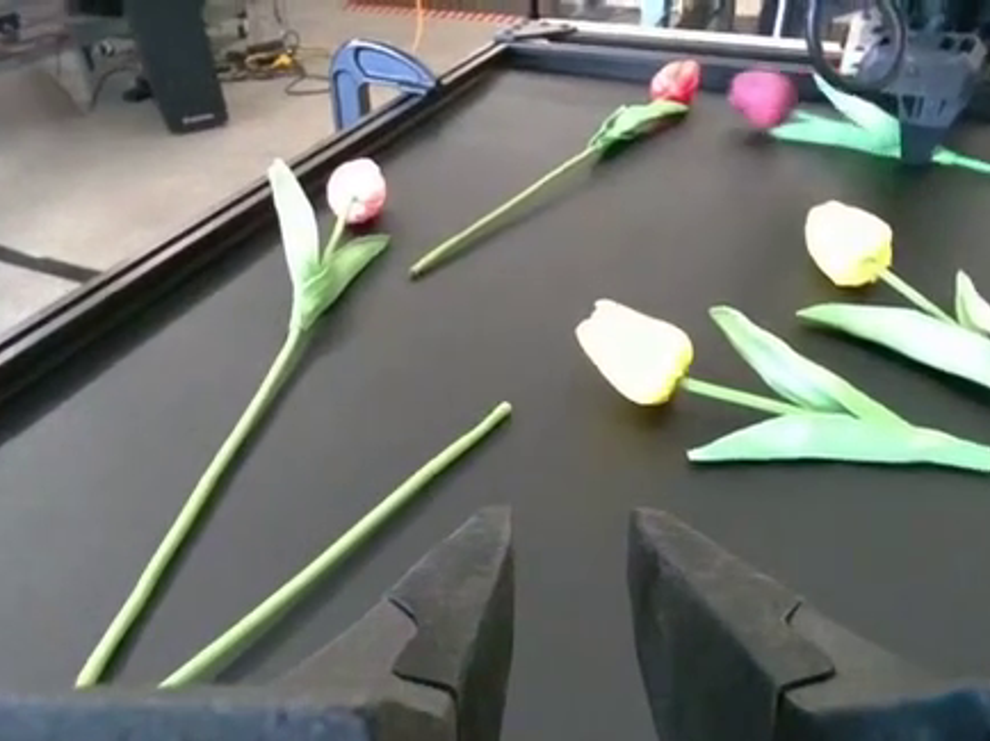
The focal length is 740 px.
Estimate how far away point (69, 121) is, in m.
3.208
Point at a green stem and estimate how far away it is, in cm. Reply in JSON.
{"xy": [245, 630], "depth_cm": 21.6}
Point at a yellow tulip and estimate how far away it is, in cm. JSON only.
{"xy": [635, 345], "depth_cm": 27.9}
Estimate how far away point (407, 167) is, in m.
0.486
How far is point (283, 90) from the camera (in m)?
3.452
